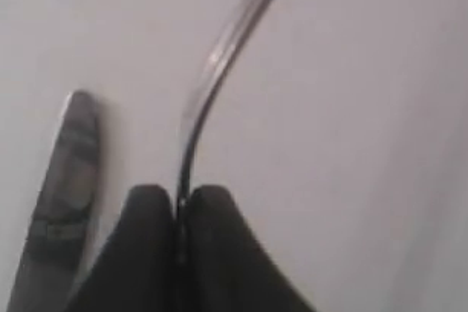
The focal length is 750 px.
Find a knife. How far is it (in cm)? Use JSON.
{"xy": [52, 254], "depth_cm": 22.1}
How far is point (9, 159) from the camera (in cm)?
23.3
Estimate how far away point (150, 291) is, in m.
0.095
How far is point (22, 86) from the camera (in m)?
0.236
